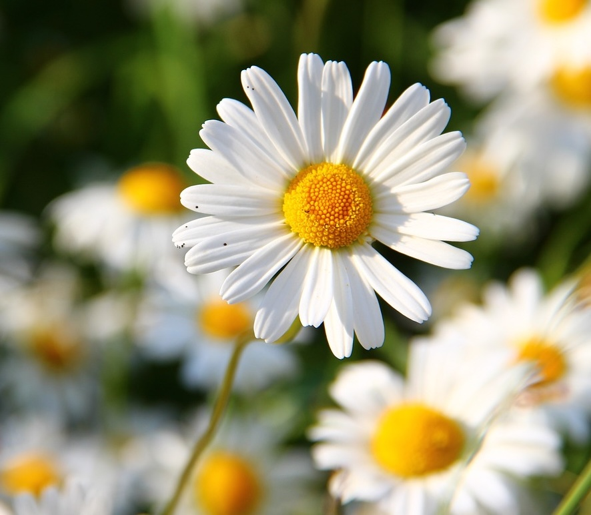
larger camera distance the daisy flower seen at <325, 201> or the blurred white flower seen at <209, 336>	The blurred white flower.
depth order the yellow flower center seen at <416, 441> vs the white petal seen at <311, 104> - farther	The yellow flower center.
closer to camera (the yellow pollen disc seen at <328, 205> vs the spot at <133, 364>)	The yellow pollen disc seen at <328, 205>.
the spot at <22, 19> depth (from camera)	15.7 inches.
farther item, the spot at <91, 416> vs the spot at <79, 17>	The spot at <79, 17>.
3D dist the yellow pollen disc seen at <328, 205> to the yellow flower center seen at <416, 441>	2.3 inches.
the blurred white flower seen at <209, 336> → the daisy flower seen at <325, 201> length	5.2 inches.
